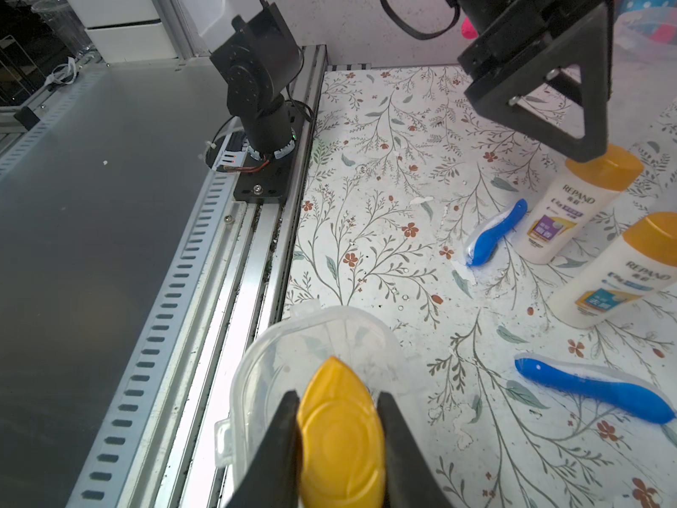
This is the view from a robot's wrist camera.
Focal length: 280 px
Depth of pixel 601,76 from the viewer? ~156 mm
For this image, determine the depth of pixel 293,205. ~359 mm
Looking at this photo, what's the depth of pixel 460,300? ~280 mm
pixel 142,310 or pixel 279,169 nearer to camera pixel 142,310
